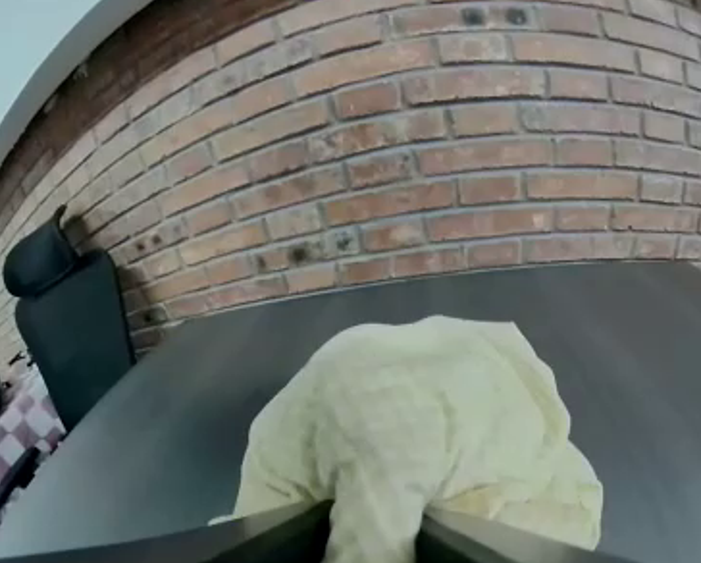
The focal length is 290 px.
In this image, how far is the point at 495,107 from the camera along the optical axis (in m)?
0.432

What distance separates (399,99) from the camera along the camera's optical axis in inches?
18.04

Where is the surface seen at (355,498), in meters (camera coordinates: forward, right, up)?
(0.079, 0.001, -0.071)

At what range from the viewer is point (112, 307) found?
581mm

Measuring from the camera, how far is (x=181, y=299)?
677mm

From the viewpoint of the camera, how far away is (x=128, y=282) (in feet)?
2.265

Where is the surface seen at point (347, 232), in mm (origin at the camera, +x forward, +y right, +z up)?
(551, -5, 91)

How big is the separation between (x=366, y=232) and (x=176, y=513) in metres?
0.500

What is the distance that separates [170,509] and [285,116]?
582mm

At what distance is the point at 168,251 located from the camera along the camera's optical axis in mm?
636

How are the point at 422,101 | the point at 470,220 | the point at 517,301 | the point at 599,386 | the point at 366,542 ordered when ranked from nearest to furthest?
the point at 366,542 < the point at 599,386 < the point at 517,301 < the point at 422,101 < the point at 470,220

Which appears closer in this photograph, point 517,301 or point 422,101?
point 517,301

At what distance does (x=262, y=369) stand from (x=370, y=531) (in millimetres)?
353

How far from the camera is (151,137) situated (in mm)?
546

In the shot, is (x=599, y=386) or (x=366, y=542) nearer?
(x=366, y=542)

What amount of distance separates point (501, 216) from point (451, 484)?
501 mm

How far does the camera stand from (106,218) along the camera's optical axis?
633mm

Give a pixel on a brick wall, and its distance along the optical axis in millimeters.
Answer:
(520, 116), 427 millimeters

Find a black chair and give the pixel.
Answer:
[68,328]
